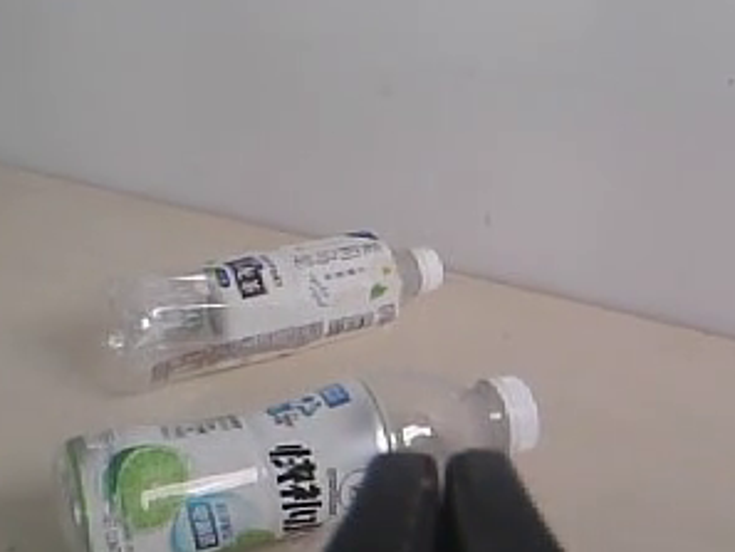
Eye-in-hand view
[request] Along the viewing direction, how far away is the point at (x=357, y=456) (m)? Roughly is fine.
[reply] 0.56 m.
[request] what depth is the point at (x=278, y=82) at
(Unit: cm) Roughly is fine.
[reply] 84 cm.
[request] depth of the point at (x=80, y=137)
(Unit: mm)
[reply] 961 mm.
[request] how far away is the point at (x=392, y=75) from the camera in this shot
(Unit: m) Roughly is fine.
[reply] 0.79 m.
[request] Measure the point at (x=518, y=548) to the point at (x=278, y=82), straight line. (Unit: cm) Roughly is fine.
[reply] 76 cm.
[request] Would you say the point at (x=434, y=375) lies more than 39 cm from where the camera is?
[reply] Yes.
